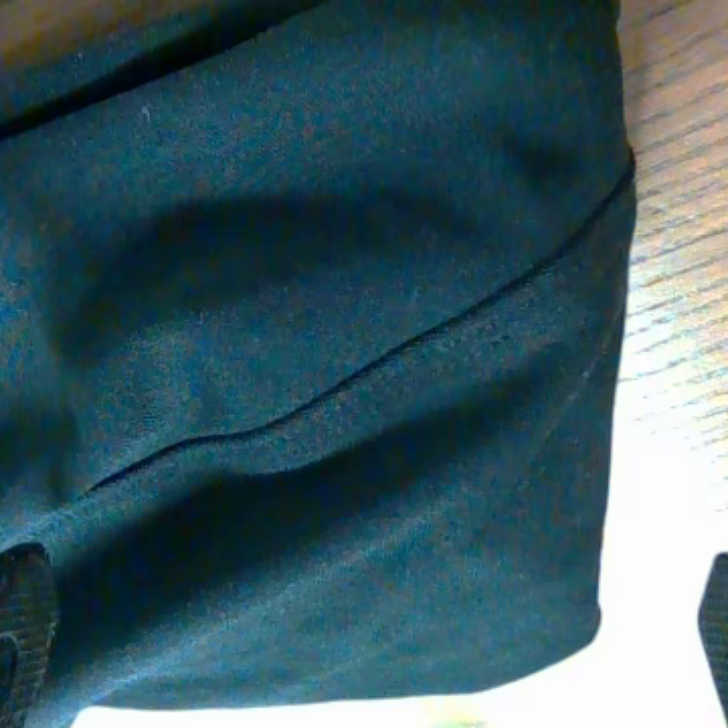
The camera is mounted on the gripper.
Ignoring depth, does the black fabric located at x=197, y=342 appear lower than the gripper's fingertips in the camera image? No
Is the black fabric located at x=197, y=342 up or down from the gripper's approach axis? Up
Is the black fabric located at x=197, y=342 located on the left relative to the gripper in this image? Yes
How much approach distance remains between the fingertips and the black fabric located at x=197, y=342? Approximately 1.6 centimetres
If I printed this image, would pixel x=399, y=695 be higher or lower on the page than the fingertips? Lower
